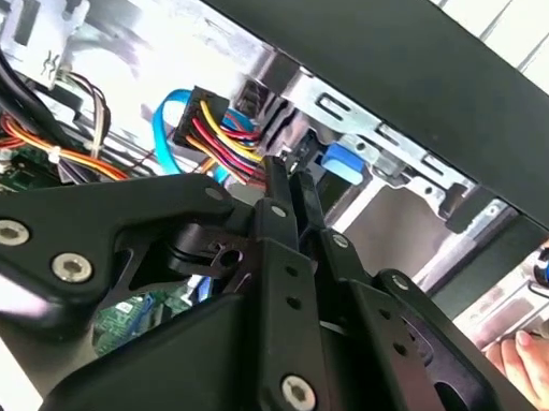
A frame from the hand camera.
Q1. What's the z-distance of pixel <232, 369> from the camera?
A. 12.6 centimeters
B. 7.1 centimeters
C. 40.1 centimeters
D. 22.5 centimeters
A1. B

Q2. Is pixel <88, 245> nearer the camera than pixel <234, 231>, or is it the reverse?
A. pixel <88, 245>
B. pixel <234, 231>
A2. A

Q3. Tell me the depth offset from pixel <142, 233> to pixel <378, 41>.
A. 4.0 centimeters
B. 7.0 centimeters
C. 2.2 centimeters
D. 12.4 centimeters
A3. A

Q4. Quick sanity check: pixel <466, 50> more than 8 centimeters out from the camera?
A. No
B. Yes
A4. B

